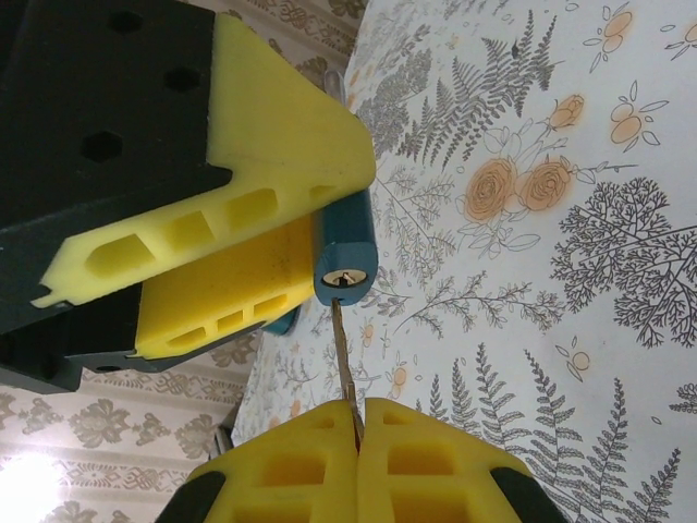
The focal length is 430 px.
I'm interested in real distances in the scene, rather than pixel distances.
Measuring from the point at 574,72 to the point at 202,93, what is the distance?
0.22m

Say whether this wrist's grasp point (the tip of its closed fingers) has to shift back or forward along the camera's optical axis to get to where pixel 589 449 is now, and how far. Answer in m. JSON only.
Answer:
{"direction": "forward", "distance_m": 0.066}

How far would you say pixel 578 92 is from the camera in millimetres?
214

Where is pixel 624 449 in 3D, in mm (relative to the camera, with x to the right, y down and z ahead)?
(97, 67, 149)

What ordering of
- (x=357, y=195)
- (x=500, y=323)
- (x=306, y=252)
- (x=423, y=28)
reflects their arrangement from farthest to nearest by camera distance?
(x=423, y=28) > (x=500, y=323) > (x=306, y=252) > (x=357, y=195)

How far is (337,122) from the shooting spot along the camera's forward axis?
0.09 metres

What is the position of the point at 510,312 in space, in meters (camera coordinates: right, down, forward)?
(0.079, 0.025, 0.212)

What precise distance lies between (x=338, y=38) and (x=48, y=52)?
2.206ft

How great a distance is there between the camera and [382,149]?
402 millimetres

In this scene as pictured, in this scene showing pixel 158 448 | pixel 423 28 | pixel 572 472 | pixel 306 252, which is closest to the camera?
pixel 306 252

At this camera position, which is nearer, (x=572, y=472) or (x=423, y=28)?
(x=572, y=472)

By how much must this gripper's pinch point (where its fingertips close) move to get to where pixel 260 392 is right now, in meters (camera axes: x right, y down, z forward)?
(-0.110, 0.122, 0.414)

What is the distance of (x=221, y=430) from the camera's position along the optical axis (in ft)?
2.04

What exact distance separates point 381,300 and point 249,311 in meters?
0.21

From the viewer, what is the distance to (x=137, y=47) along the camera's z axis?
71 mm

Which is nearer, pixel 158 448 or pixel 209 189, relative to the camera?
pixel 209 189

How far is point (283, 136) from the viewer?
7.4 centimetres

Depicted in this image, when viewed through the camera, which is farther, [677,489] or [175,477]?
[175,477]

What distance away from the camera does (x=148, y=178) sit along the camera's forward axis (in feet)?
0.20

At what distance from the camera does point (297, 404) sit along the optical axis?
1.326 feet

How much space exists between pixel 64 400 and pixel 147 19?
0.63 meters

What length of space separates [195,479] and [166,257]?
3.7cm

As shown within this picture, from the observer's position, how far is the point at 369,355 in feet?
1.04

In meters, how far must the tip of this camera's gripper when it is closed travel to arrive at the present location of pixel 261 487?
0.04

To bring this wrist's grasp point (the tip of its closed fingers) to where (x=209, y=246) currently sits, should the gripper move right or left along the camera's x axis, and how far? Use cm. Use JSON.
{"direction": "left", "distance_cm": 2.8}

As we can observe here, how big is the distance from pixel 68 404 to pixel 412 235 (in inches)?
20.67

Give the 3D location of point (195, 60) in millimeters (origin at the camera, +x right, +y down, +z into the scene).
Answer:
(-26, -34, 71)
